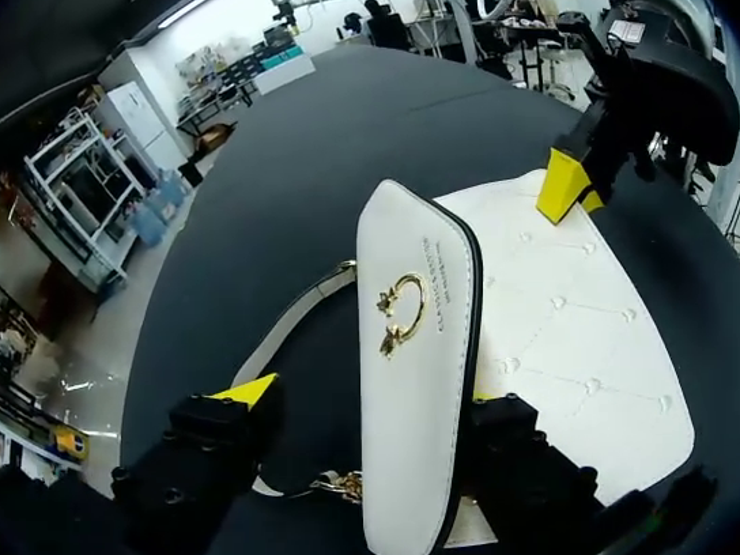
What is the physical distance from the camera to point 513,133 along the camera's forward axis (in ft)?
0.998

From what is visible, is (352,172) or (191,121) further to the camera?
(191,121)

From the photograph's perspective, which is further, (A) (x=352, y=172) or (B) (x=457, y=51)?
(B) (x=457, y=51)

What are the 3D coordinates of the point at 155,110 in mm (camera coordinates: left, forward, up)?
(3460, 3147, 2778)

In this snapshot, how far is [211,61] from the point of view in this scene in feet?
11.145

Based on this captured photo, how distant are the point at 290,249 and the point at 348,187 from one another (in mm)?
104

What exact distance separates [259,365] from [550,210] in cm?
23.4

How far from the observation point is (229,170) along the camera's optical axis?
0.537 m

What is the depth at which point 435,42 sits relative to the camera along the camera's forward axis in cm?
334.2

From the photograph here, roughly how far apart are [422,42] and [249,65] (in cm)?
283.3

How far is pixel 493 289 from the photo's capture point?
15.0 centimetres

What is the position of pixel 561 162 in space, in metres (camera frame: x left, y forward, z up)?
(-0.112, 0.131, 0.066)

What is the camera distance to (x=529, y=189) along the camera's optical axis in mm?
171

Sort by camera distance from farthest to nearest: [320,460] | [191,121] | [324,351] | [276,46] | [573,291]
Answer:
1. [191,121]
2. [276,46]
3. [324,351]
4. [320,460]
5. [573,291]

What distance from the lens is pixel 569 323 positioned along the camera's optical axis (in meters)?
0.118

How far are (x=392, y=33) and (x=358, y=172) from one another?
15.327 ft

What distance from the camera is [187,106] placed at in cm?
369.8
